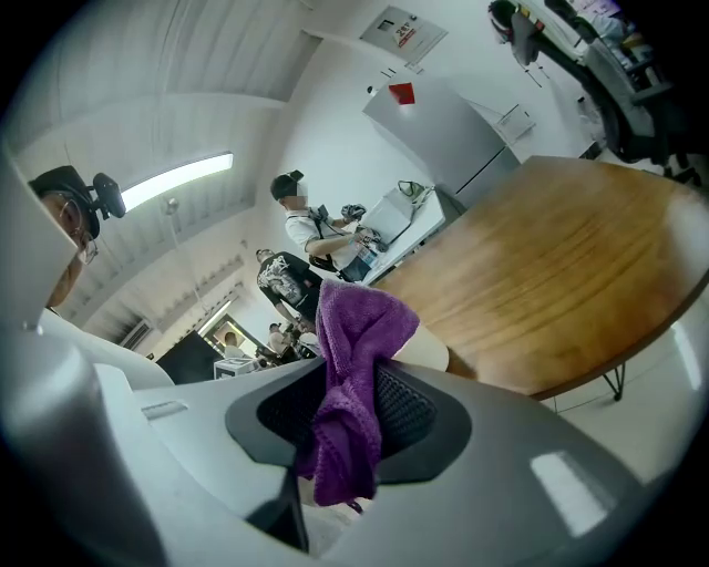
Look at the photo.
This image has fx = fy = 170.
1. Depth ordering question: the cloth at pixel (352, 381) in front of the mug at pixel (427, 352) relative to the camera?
Yes.
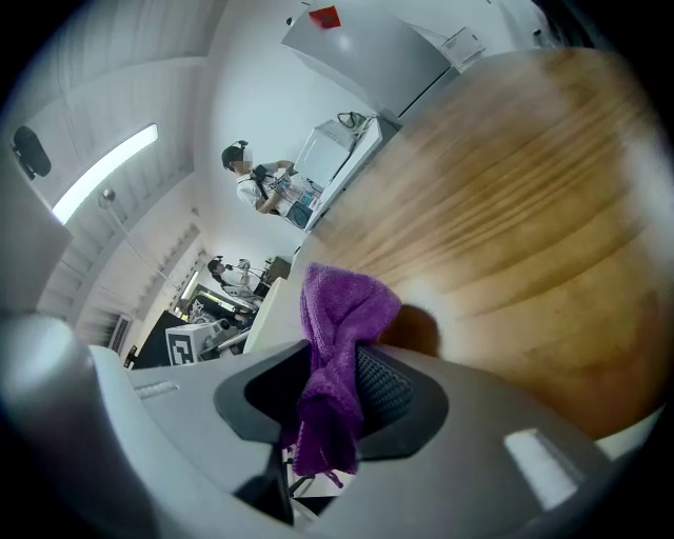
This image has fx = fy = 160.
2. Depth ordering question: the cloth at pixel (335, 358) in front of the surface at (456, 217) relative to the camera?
Yes.
